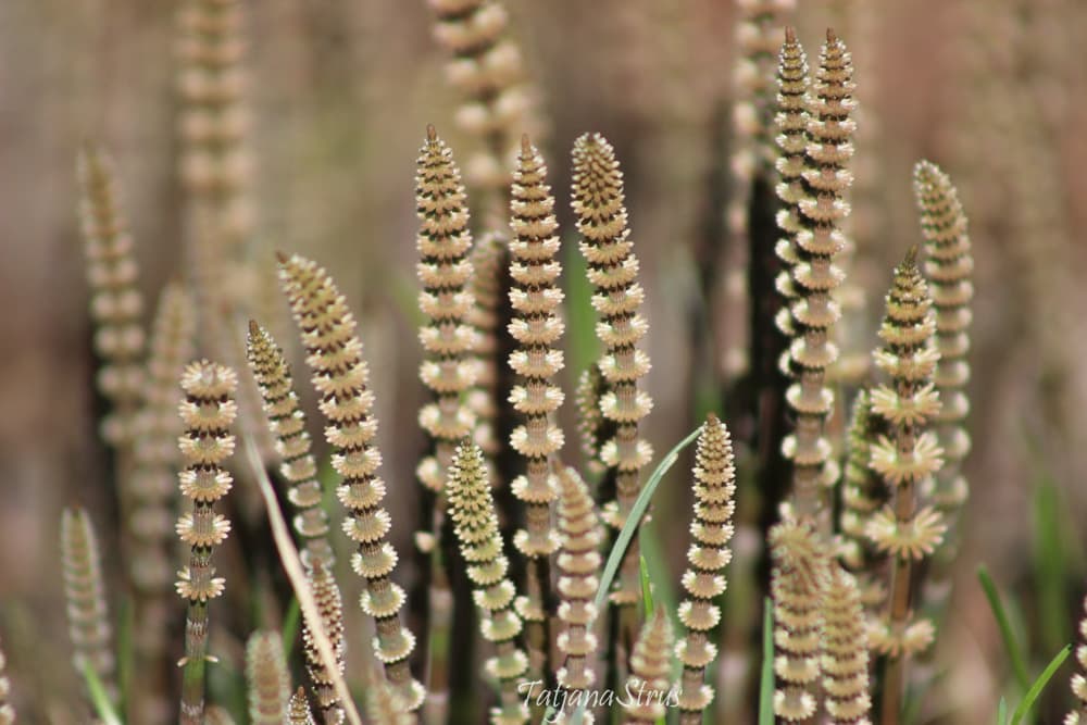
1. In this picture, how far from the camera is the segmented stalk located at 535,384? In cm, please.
about 28.8 cm
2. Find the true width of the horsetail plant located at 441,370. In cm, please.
about 0.9 cm
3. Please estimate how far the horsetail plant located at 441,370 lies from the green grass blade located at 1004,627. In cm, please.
about 11.0 cm
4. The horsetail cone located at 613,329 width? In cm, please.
about 0.7 cm
